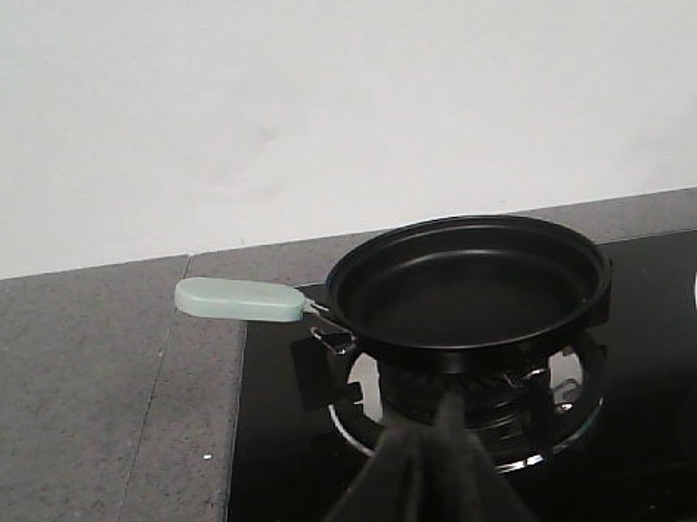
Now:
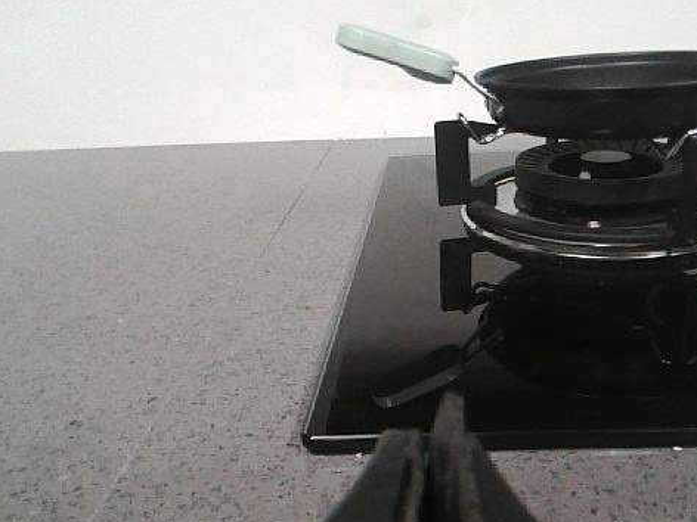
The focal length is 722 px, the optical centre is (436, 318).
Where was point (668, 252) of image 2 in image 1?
[525, 462]
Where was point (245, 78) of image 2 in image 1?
[81, 206]
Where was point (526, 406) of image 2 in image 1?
out of view
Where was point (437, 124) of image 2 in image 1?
[292, 347]
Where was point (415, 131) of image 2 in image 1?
[274, 237]
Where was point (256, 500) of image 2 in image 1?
out of view
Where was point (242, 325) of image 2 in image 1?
out of view
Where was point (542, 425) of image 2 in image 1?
out of view
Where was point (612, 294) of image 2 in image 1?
out of view
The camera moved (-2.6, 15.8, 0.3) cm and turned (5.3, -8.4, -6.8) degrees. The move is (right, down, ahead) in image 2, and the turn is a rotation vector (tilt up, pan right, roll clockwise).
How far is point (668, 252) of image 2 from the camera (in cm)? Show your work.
In image 1: (525, 462)
Lens distortion: small
Without the rotation = (525, 462) rotated by (-5.3, 8.4, 6.8) degrees = (616, 555)
Shift in y = 555 - 252 = 303 px
Pixels from centre = 555 - 318 = 237 px
Depth = (focal length × move down - pixels from centre × move ahead) / shift = (722 × 15.8 - 237 × 0.3) / 303 = (11407.6 - 71.1) / 303 = 11336.5 / 303 = 37.4 cm
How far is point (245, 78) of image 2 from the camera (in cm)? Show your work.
In image 1: (81, 206)
Lens distortion: small
Without the rotation = (81, 206) rotated by (-5.3, 8.4, 6.8) degrees = (218, 246)
Shift in y = 246 - 78 = 168 px
Pixels from centre = 246 - 318 = -72 px
Depth = (focal length × move down - pixels from centre × move ahead) / shift = (722 × 15.8 - (-72) × 0.3) / 168 = (11407.6 - (-21.6)) / 168 = 11429.2 / 168 = 68.0 cm
